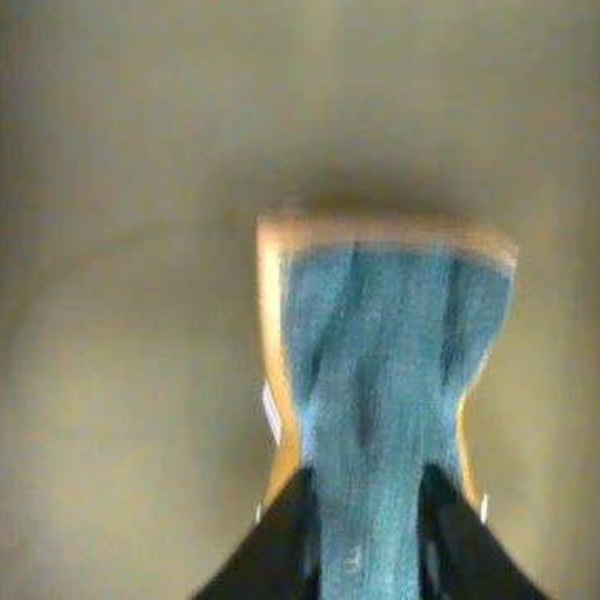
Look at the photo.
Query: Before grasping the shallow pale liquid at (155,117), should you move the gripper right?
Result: no
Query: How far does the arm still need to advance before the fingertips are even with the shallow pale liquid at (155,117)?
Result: 5.8 cm
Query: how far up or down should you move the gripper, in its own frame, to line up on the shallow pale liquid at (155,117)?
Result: 5.6 cm up
